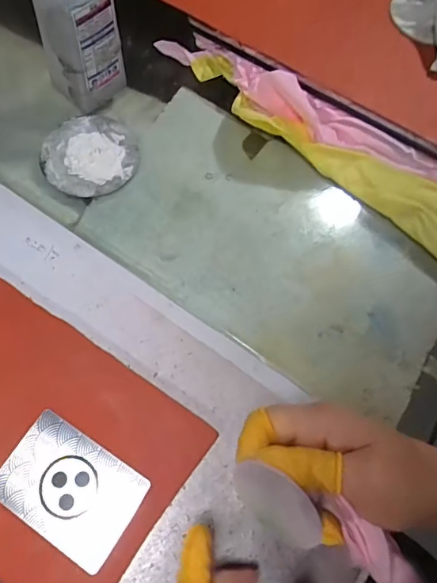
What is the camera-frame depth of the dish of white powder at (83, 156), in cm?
41.4
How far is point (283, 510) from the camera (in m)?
0.24
